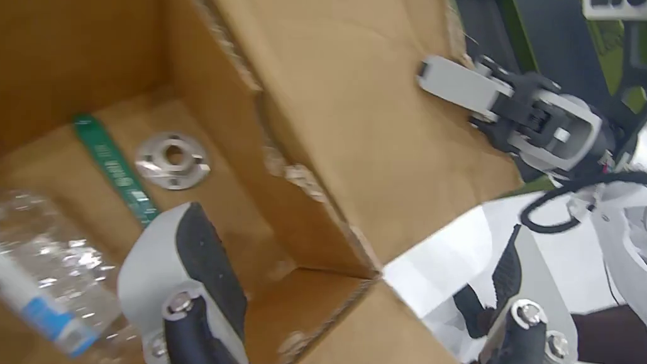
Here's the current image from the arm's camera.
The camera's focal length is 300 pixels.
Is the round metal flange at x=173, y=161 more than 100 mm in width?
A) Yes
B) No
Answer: B
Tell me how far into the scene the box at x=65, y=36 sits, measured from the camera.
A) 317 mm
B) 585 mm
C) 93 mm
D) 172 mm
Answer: D
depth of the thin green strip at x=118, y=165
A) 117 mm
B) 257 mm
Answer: B
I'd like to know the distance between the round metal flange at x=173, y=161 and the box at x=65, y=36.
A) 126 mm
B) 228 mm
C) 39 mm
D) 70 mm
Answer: A
